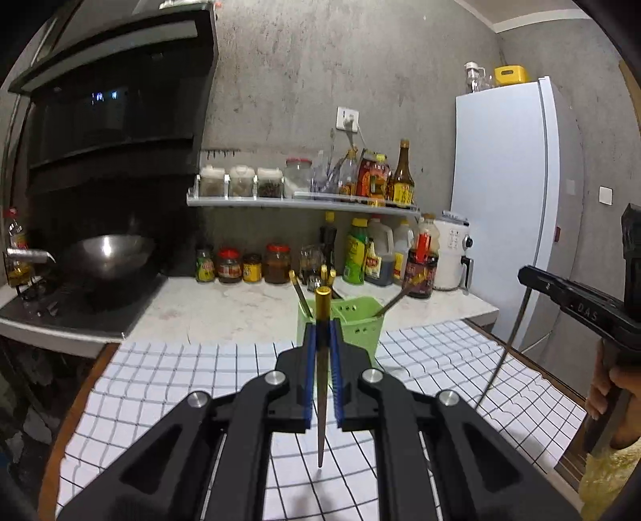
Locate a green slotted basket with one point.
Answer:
(361, 321)

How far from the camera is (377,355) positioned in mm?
492

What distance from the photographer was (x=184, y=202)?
71.5 cm

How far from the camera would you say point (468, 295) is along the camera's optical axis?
2.894 feet

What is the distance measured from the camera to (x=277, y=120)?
29.10 inches

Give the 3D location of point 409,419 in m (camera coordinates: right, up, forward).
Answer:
(0.026, -0.044, 0.060)

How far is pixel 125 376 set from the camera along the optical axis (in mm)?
307

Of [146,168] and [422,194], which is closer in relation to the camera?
[146,168]

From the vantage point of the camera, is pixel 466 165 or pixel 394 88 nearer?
pixel 394 88

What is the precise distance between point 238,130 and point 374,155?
18.93 inches

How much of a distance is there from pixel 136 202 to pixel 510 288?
1382 millimetres

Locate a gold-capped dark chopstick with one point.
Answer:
(321,401)

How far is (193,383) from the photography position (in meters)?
0.347

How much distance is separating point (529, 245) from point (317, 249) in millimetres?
788

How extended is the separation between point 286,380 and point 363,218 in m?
0.861

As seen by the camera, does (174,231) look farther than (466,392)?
Yes

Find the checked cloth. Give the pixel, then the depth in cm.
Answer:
(200,385), 34.7 cm

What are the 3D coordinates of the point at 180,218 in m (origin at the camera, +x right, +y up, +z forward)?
(-0.475, 0.176, 0.729)

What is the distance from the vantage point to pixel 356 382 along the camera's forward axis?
3.23 inches

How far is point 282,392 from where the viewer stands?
76mm
